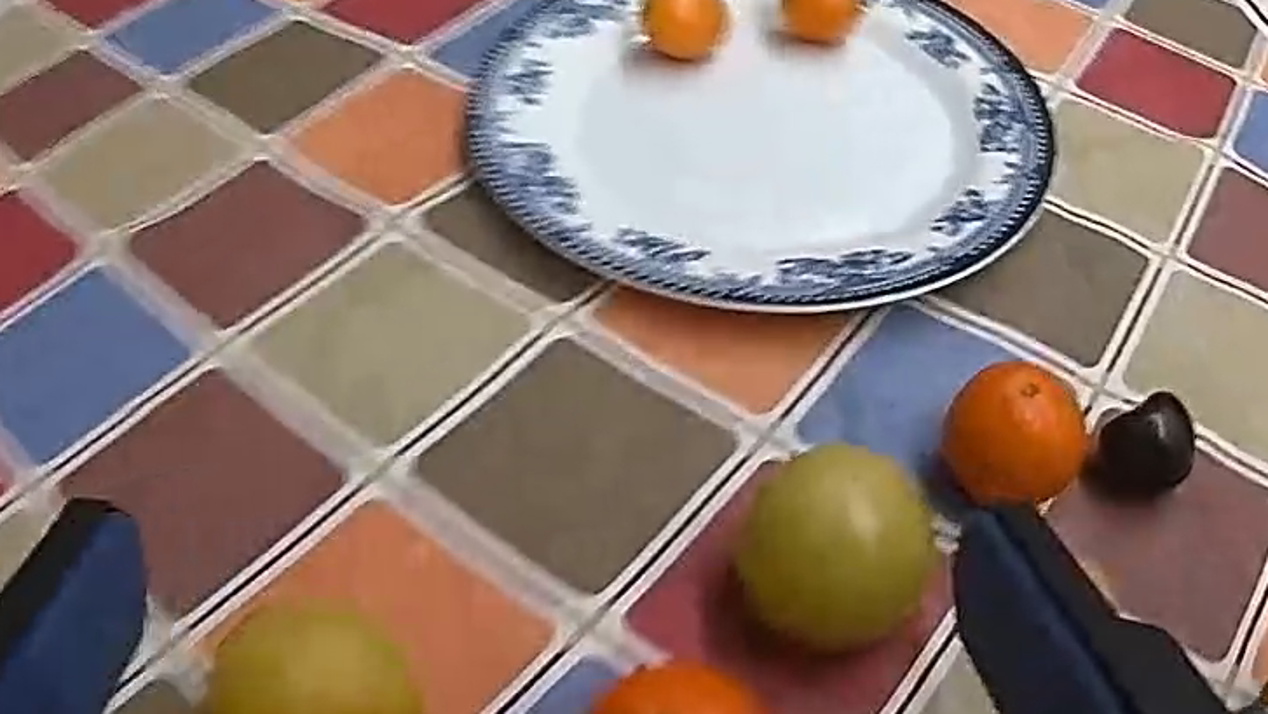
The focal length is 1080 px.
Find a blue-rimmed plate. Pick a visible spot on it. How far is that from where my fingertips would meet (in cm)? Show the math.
Where the fingertips would meet: pixel (547, 499), depth ≈ 13.1 cm
Blue-rimmed plate: pixel (982, 238), depth ≈ 32.5 cm
Forward = object depth − fingertip depth = 32.5 − 13.1 = 19.4 cm
Right of the fingertips ≈ 13.9 cm
Down from the fingertips ≈ -2.9 cm
Total distance = √(forward² + right² + down²) = √(19.4² + 13.9² + (-2.9)²) = 24.0 cm
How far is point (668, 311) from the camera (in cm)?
32.9
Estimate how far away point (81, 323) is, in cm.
33.8
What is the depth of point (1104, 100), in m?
0.40
